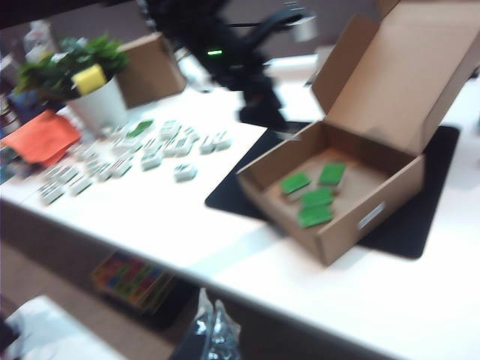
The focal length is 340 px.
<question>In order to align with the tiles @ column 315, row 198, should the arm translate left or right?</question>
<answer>Right</answer>
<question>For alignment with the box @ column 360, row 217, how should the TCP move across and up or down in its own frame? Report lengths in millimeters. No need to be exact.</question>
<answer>149 mm to the right, then 185 mm down</answer>
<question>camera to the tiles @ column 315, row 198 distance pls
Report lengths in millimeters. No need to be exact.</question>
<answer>504 mm</answer>
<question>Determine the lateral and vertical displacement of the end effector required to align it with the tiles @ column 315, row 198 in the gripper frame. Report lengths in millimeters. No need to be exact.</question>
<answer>107 mm to the right, then 206 mm down</answer>
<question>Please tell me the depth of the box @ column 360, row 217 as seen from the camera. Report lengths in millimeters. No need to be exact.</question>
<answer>430 mm</answer>
